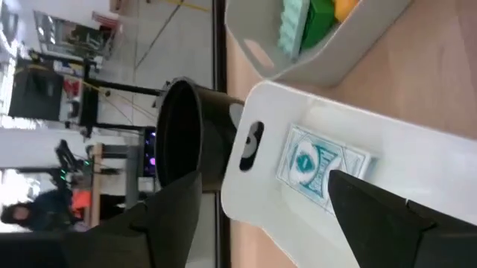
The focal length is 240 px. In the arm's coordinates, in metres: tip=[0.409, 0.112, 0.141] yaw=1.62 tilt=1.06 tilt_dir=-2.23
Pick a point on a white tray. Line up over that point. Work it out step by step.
White tray: at (417, 171)
Spot straight below the gripper: (400, 186)
Gap right in the image ≈ 0.014 m
Gap up in the image ≈ 0.010 m
Image right, in the arm's axes = (cos(yaw), sin(yaw)) = (cos(1.62), sin(1.62)) = (-0.049, 0.999)
Image up, in the arm's axes = (-sin(yaw), cos(yaw)) = (-0.999, -0.049)
Move = gap right × image right + gap up × image up = 0.014 × (-0.049, 0.999) + 0.010 × (-0.999, -0.049) = (-0.011, 0.013) m
Target = tip + move = (0.409, 0.112) + (-0.011, 0.013) = (0.398, 0.125) m
Distance to move = √((-0.011)² + 0.013²) = 0.017 m
Lined up to begin with (within 0.02 m)? 0.017 < 0.02, so yes
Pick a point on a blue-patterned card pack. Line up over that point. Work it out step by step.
Blue-patterned card pack: at (317, 165)
Spot straight below the gripper: (400, 186)
Gap right in the image ≈ -0.069 m
Gap up in the image ≈ 0.023 m
Image right, in the arm's axes = (cos(yaw), sin(yaw)) = (cos(1.62), sin(1.62)) = (-0.049, 0.999)
Image up, in the arm's axes = (-sin(yaw), cos(yaw)) = (-0.999, -0.049)
Move = gap right × image right + gap up × image up = -0.069 × (-0.049, 0.999) + 0.023 × (-0.999, -0.049) = (-0.020, -0.070) m
Target = tip + move = (0.409, 0.112) + (-0.020, -0.070) = (0.389, 0.042) m
Distance to move = √((-0.020)² + (-0.070)²) = 0.073 m
Lined up to begin with (within 0.02 m)? 0.073 ≥ 0.02, so no
